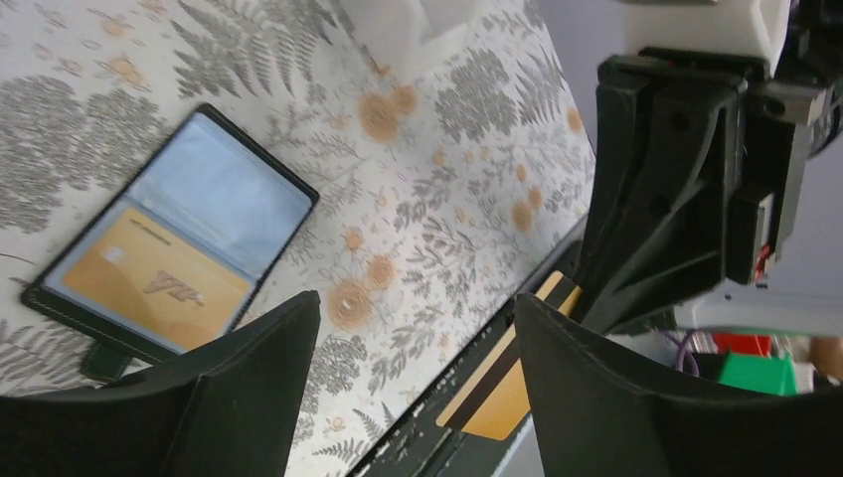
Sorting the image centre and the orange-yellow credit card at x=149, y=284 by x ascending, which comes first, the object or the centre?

the object

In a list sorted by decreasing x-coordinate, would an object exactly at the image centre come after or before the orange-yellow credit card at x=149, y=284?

before

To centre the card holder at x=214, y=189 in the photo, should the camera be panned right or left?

left

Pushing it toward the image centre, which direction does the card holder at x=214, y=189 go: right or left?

right

